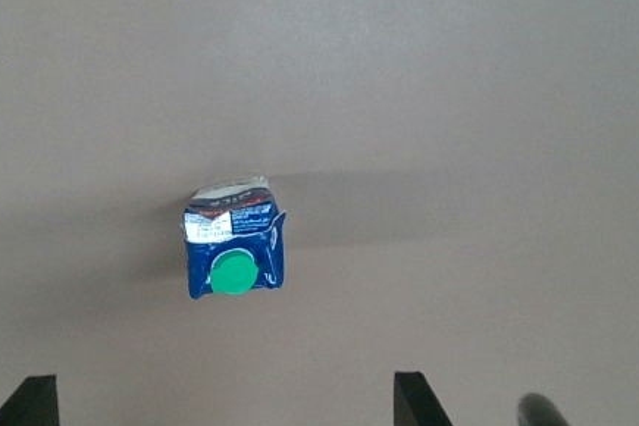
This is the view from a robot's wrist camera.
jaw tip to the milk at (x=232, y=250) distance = 24.4 cm
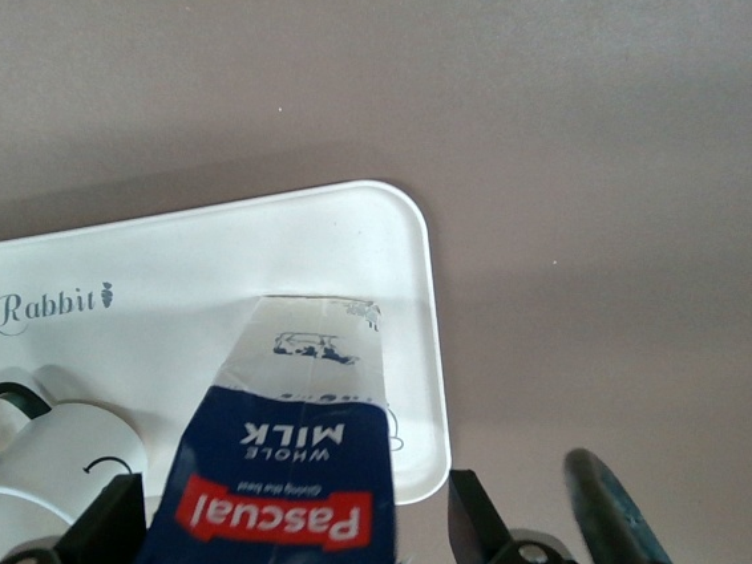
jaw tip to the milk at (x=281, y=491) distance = 1.7 cm
